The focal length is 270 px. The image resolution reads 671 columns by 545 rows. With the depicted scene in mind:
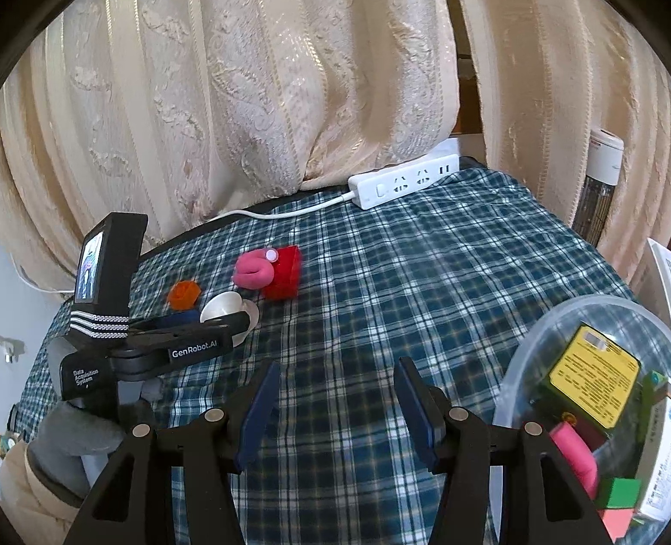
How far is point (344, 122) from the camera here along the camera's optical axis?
385mm

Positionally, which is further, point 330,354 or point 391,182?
point 391,182

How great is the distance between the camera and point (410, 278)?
0.242m

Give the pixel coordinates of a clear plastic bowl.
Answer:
(530,344)

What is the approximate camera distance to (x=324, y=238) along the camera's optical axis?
12.97 inches

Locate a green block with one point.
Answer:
(619, 493)

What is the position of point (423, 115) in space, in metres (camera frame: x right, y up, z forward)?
(0.108, 0.200, 0.280)

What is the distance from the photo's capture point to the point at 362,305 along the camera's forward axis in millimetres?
234

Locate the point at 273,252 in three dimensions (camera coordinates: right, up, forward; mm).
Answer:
(-63, 21, 264)

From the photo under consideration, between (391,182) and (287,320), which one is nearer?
(287,320)

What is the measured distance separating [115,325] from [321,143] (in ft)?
1.263

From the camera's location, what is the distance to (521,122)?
339mm

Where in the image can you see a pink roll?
(573, 456)

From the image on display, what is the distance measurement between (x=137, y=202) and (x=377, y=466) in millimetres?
572

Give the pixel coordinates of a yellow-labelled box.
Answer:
(595,374)

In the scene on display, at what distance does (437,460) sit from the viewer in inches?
2.29

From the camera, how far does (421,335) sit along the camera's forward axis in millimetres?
194

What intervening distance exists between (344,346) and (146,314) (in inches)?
11.86

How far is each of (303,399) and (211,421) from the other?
0.392 ft

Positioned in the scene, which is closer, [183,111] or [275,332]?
[275,332]

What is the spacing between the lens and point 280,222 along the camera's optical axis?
0.397 m
